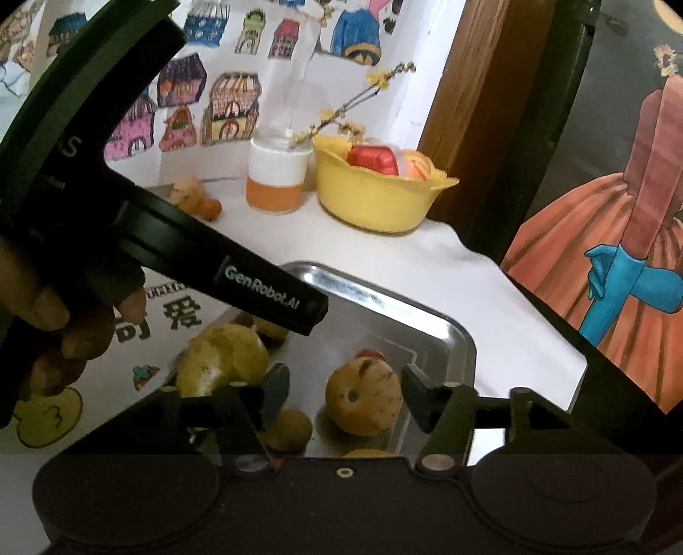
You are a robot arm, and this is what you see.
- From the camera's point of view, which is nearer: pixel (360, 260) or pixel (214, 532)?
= pixel (214, 532)
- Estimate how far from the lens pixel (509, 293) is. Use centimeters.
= 43.0
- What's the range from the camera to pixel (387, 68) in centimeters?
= 44.8
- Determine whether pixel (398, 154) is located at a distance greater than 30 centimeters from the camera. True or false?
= true
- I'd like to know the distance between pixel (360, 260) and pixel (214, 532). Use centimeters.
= 36.3
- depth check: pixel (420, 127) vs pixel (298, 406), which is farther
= pixel (420, 127)
